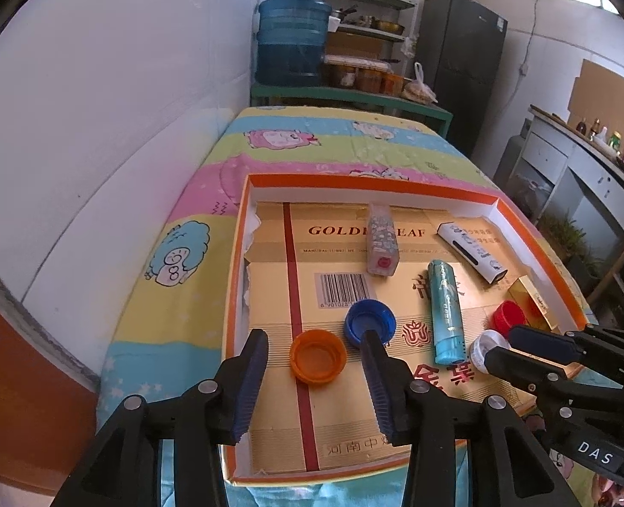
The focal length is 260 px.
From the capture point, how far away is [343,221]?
0.239 meters

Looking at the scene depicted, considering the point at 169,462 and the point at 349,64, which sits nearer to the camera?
the point at 169,462

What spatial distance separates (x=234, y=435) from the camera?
0.197ft

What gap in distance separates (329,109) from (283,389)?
0.649 meters

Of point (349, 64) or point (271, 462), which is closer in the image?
point (271, 462)

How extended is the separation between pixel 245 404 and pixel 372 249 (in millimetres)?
133

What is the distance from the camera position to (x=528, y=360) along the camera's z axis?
99mm

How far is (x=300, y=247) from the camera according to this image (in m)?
0.203

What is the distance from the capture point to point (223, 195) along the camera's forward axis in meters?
0.259

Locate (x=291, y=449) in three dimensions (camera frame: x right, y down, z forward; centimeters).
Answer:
(-1.1, 9.7, 10.5)

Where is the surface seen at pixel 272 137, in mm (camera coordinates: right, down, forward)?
(-65, -191, 401)

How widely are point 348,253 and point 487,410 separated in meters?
0.156

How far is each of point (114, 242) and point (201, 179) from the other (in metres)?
0.162

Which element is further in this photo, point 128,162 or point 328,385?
point 128,162

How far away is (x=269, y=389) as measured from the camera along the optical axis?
127 millimetres

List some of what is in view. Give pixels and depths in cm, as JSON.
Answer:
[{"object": "blue cap", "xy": [370, 322], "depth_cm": 15.2}, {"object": "orange-rimmed tray", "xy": [236, 300], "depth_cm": 14.5}, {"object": "orange cap", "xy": [318, 358], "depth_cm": 13.8}]

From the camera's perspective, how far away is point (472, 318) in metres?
0.170

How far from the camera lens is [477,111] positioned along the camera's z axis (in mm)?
1641
